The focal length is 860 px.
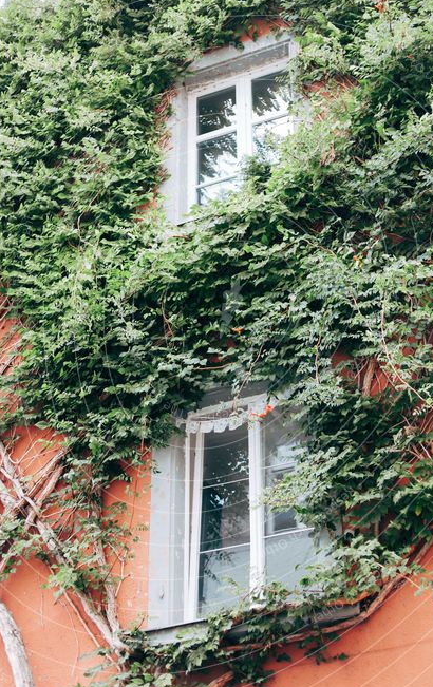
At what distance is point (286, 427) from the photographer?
4971mm

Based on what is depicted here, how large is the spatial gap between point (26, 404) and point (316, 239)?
2.13 m

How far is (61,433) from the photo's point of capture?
213 inches

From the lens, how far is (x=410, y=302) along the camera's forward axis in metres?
4.74

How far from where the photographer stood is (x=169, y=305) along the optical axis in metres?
5.39

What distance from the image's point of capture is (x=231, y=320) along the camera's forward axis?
526cm

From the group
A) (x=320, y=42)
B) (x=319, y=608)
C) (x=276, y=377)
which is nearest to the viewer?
(x=319, y=608)

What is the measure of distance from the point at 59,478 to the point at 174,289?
1.36m

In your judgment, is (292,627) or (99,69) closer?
(292,627)

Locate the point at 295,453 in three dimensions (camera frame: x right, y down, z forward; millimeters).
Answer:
(450, 628, 4924)

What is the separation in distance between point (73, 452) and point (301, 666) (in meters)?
1.94

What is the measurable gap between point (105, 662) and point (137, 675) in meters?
0.30

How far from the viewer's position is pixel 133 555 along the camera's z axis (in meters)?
4.89

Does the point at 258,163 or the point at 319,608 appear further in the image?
the point at 258,163

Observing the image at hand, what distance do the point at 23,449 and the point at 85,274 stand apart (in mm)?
1194

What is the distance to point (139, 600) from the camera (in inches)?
187

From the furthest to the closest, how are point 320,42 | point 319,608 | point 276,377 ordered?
point 320,42 → point 276,377 → point 319,608

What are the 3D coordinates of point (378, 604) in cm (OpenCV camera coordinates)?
(78, 126, 415)

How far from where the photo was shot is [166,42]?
6822mm

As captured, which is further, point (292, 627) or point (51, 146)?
point (51, 146)

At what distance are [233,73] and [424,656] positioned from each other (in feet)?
15.7

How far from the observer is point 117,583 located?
15.7 ft

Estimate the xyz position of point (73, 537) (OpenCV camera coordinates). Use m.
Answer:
(-0.83, 1.13, 5.05)
